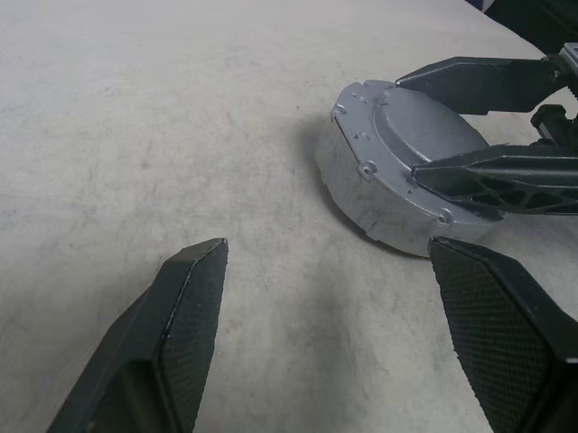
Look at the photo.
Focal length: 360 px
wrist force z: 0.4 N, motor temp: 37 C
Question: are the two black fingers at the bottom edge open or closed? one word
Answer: Open

Question: Camera-wise, the surface at x=57, y=399 or the shallow grey metal housing seen at x=366, y=203, which is closer?
Answer: the surface at x=57, y=399

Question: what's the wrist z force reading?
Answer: The wrist z force reads 0.4 N.

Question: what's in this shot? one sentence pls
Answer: A round grey metal part sits on a pale mottled surface with a second dark gripper's fingers at it, and the camera's own two black fingers are in the foreground.

Question: Work out how far the surface at x=256, y=23 is from the camera's viewpoint. Report lengths in m. Roughly is fine.
Answer: around 0.25 m

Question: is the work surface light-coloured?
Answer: Yes, it's pale.

